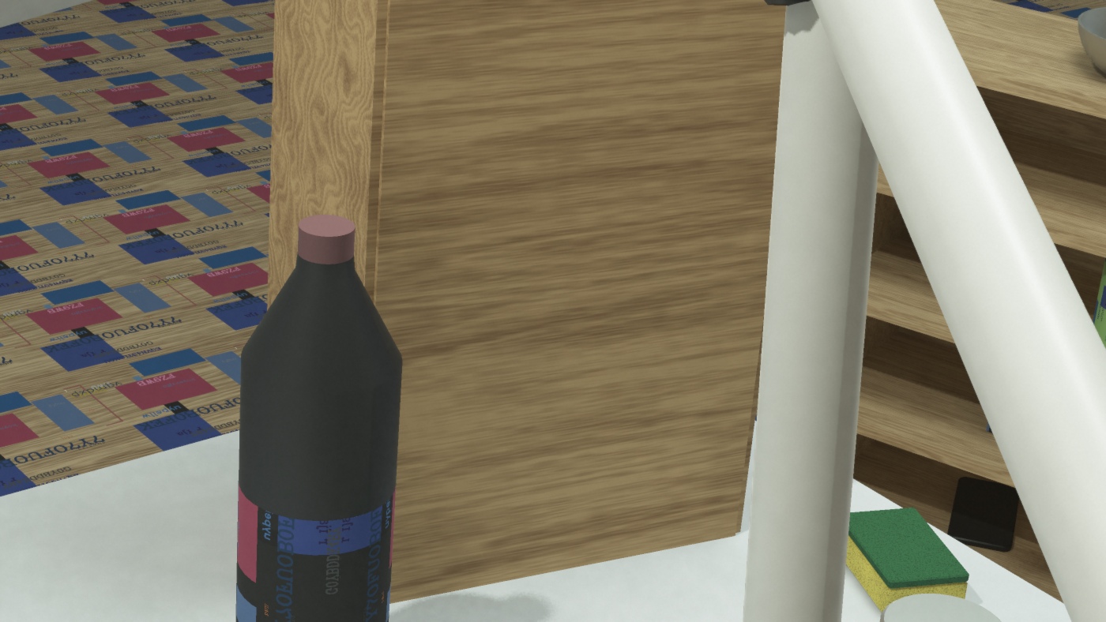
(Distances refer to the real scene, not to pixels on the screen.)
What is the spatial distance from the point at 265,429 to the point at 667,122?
1.096ft

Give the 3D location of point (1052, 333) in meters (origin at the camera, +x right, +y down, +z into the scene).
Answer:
(0.159, 0.007, 0.699)

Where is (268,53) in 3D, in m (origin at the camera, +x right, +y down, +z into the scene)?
(-0.597, -0.540, 4.605)

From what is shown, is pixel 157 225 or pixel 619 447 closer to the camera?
pixel 619 447

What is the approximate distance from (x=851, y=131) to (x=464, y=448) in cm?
52.6

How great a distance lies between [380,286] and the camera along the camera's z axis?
1.31 metres

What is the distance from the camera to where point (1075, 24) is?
2.55 meters

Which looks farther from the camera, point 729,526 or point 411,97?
point 729,526

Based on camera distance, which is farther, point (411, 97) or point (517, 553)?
point (517, 553)

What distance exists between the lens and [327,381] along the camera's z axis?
3.818ft

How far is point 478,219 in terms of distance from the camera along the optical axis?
1319 millimetres

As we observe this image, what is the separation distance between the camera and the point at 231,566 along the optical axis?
4.712 feet

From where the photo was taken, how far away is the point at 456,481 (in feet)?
4.57

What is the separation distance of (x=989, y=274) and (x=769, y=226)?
2.287ft

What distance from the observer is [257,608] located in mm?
1231

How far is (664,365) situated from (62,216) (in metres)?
2.49

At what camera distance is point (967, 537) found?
8.656 ft
